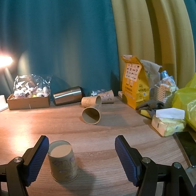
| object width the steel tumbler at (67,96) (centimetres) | 8 |
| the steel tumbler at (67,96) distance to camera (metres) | 0.62 |
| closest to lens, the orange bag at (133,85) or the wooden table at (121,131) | wooden table |
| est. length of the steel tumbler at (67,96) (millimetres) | 159 |
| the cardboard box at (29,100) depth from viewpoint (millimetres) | 586 |
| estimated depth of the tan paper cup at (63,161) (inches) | 8 |
